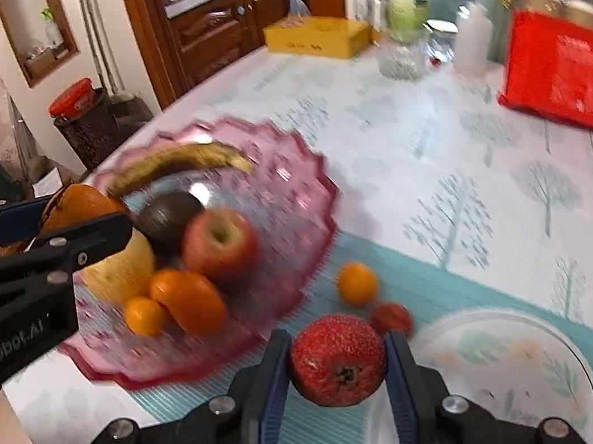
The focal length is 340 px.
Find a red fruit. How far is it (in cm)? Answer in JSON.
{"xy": [337, 360], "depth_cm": 10.3}
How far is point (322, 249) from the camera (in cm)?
22.8
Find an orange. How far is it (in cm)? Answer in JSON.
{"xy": [356, 282], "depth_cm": 26.0}
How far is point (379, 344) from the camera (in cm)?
11.2
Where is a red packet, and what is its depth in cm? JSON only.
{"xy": [565, 71], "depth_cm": 36.8}
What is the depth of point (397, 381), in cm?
9.4
